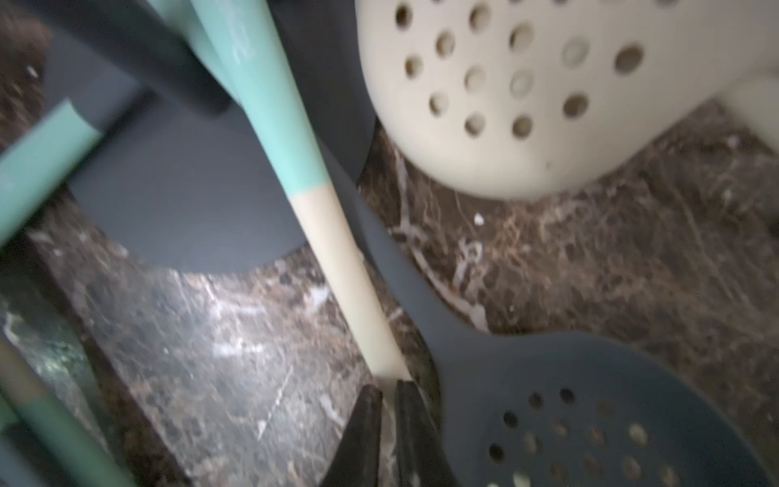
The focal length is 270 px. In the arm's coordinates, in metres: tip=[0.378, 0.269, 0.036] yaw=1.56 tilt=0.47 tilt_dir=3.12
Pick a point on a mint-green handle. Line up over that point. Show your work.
Mint-green handle: pixel (333, 253)
Spot straight below the gripper: (389, 393)
Error right in the image ~ -0.019 m
Error up in the image ~ 0.047 m
Image right, in the arm's axes = (cos(yaw), sin(yaw)) = (cos(1.56), sin(1.56)) = (0.011, 1.000)
Image up, in the arm's axes = (-sin(yaw), cos(yaw)) = (-1.000, 0.011)
Move = error right * image right + error up * image up = -0.019 * (0.011, 1.000) + 0.047 * (-1.000, 0.011) = (-0.047, -0.018) m
Target = tip + move = (0.378, 0.269) + (-0.047, -0.018) = (0.331, 0.251) m
Distance to move = sqrt((-0.047)**2 + (-0.018)**2) = 0.050 m
Lined up to begin with (within 0.02 m)? 0.050 >= 0.02, so no
